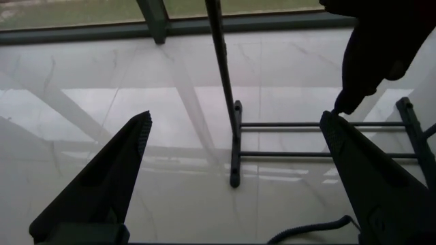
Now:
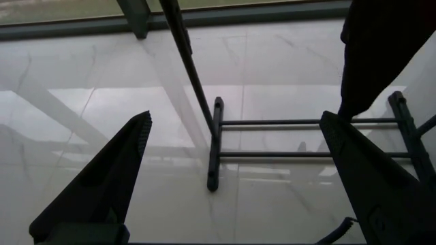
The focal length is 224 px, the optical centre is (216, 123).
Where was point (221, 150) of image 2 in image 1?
[241, 150]
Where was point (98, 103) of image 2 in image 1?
[122, 104]
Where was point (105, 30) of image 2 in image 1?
[125, 35]
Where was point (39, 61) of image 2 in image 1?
[63, 64]
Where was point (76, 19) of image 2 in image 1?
[97, 24]
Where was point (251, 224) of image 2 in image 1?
[272, 217]
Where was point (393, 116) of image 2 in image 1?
[401, 120]
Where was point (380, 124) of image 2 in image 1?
[388, 127]
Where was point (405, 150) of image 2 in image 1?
[412, 151]
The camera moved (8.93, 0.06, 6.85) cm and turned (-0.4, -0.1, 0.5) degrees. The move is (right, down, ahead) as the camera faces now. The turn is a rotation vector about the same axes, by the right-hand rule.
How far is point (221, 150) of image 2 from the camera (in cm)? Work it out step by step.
In image 1: (241, 150)
Lens distortion: small
With the camera's turn undone = (241, 150) rotated by (0.4, 0.1, -0.5) degrees = (242, 148)
Disparity in x = 242 − 221 = 21 px
Pixels from centre = 242 − 216 = 26 px
Depth = (focal length × move right − pixels from centre × move ahead) / disparity = (224 × 8.93 − 26 × 6.85) / 21 = (2000.32 − 178.1) / 21 = 1822.22 / 21 = 86.8 cm
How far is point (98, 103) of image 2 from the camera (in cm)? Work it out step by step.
In image 1: (122, 104)
Lens distortion: small
With the camera's turn undone = (122, 104) rotated by (0.4, 0.1, -0.5) degrees = (122, 103)
Disparity in x = 122 − 98 = 24 px
Pixels from centre = 122 − 216 = -94 px
Depth = (focal length × move right − pixels from centre × move ahead) / disparity = (224 × 8.93 − (-94) × 6.85) / 24 = (2000.32 − (-643.9)) / 24 = 2644.22 / 24 = 110.2 cm
